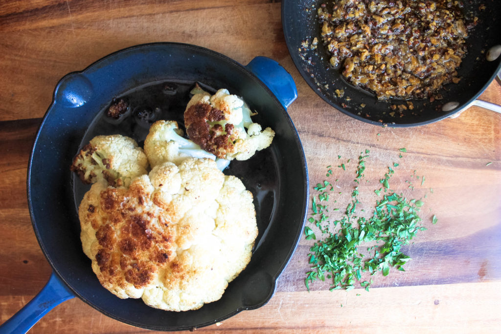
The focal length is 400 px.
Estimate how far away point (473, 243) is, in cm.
47.9
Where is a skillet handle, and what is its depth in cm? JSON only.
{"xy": [274, 78], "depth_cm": 40.6}
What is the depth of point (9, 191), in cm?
45.3
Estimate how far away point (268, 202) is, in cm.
44.6
